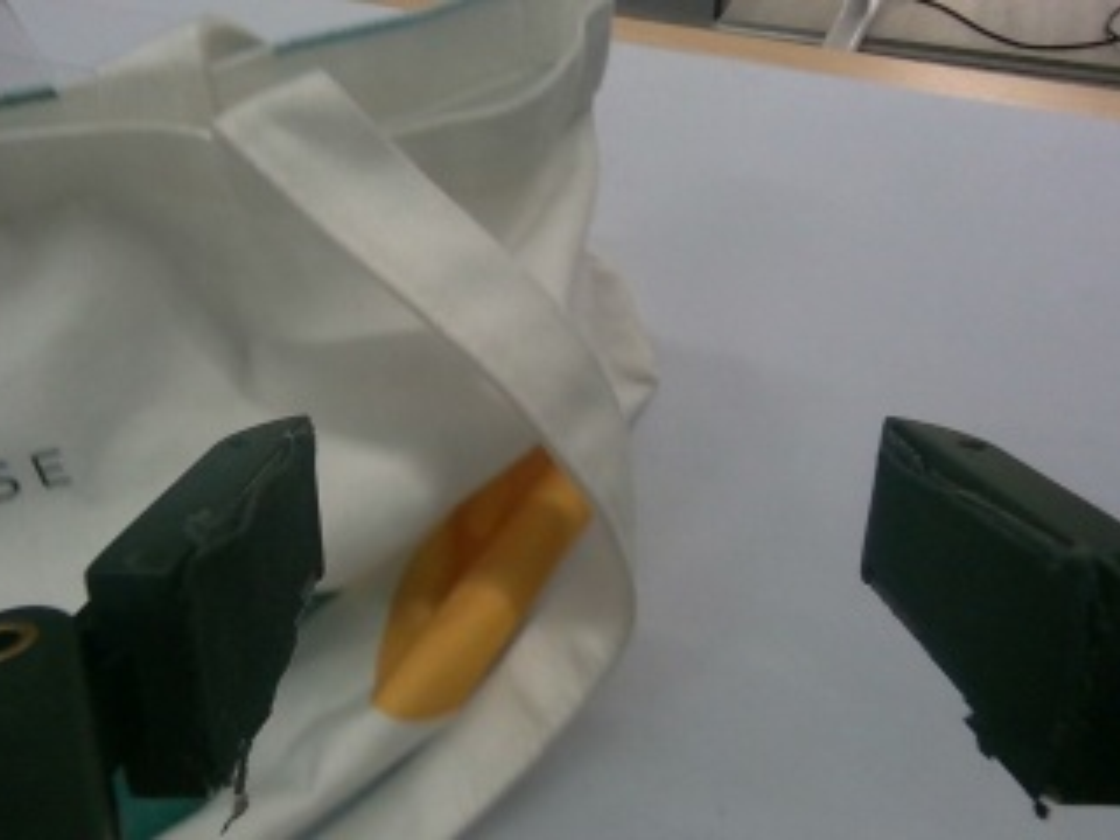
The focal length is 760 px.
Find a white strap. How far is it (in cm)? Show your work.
Location: (302, 134)
Edge pixels: (267, 92), (626, 466)
Size in pixels = sqrt((626 - 267)^2 + (466 - 92)^2) = 518 px
True size: about 10.1 cm
Depth = focal length * true size / size in pixels = 760 * 10.1 / 518 = 14.8 cm
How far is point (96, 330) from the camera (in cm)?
17.6
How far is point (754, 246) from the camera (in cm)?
29.4
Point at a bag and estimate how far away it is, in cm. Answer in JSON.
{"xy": [159, 257], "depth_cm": 17.8}
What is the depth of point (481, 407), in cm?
18.2
